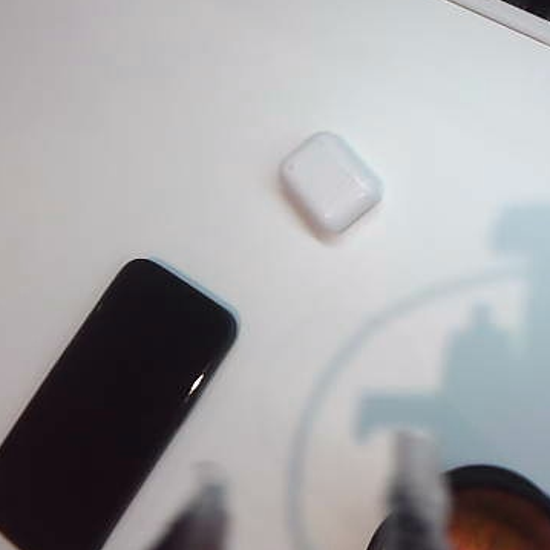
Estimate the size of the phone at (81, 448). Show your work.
Real size ≈ 16.4 cm
Edges: (18, 546), (188, 285)
Size in the image = √((188 - 18)² + (546 - 285)²) = 311 px
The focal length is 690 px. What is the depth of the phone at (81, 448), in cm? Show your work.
Depth = focal length · real size / size in the image = 690 · 16.4 / 311 = 36.4 cm
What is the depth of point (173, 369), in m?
0.386
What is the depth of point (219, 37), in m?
0.457
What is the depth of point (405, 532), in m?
0.267
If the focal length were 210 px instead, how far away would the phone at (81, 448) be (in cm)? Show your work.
Depth = focal length · real size / size in the image = 210 · 16.4 / 311 = 11.1 cm
